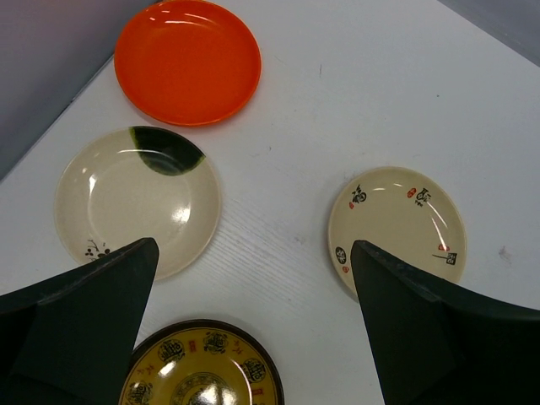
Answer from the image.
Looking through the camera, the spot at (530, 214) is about 38 centimetres away.
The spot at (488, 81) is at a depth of 41 centimetres.
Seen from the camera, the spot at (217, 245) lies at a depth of 32 centimetres.
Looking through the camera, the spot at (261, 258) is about 33 centimetres away.
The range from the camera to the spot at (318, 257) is 33 centimetres.
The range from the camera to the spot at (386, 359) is 11 centimetres.
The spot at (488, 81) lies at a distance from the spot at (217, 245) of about 39 centimetres.
